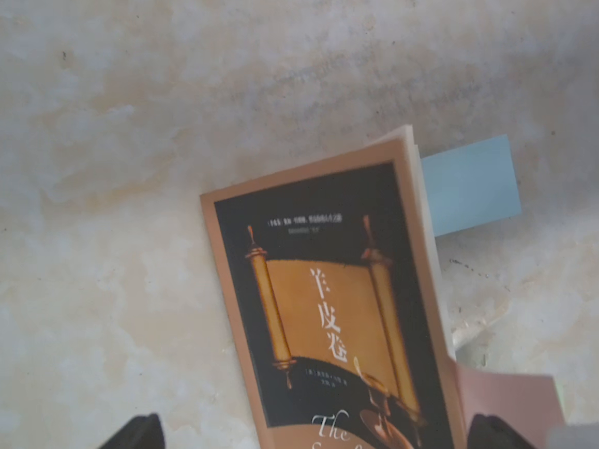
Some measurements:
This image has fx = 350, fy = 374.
the book depth value - 16 cm
the pale blue-green sticky note depth value - 25 cm
the pale blue-green sticky note horizontal side vs hand - Right
TCP lateral offset to the book - Right 1 cm
